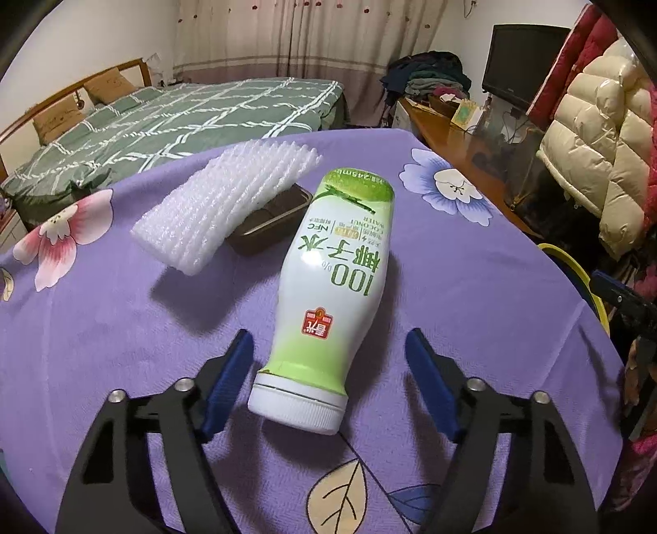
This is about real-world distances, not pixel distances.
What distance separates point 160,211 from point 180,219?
0.02 metres

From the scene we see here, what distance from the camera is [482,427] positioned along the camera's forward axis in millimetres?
50

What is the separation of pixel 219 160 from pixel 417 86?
2.09 m

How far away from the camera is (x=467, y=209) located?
9.66 inches

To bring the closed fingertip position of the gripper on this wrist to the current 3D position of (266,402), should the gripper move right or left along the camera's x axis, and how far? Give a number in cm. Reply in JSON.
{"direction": "left", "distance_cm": 2.2}

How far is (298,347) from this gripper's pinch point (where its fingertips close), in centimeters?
3.8

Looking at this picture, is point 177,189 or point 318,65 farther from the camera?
point 318,65

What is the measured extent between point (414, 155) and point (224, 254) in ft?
0.86

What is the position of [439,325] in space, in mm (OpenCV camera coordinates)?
(74, 35, 151)

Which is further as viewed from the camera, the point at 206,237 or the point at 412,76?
the point at 412,76

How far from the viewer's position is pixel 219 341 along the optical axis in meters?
0.13

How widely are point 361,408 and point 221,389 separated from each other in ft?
0.24

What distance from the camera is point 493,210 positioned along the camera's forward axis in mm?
249

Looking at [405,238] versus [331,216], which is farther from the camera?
[405,238]

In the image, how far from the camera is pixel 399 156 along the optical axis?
28.5 cm

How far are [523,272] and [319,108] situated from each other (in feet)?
3.81

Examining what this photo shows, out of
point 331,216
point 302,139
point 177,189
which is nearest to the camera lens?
point 331,216

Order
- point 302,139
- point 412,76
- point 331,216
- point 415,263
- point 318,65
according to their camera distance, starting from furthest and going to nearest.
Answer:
point 318,65
point 412,76
point 302,139
point 415,263
point 331,216

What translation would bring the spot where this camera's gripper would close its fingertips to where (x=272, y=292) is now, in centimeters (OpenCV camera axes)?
(-3.3, -2.2, 2.3)

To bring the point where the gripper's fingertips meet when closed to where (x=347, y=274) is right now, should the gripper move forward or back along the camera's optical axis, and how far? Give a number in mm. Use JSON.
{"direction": "back", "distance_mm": 23}

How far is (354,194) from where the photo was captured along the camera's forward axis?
0.13 meters

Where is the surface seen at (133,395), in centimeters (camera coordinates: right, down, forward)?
(-10.8, 7.0, 9.8)

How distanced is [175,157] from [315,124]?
528 mm

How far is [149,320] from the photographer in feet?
0.42

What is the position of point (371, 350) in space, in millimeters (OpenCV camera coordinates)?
(26, 45, 137)

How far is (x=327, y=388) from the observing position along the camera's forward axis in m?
0.09

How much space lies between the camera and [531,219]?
1.866ft
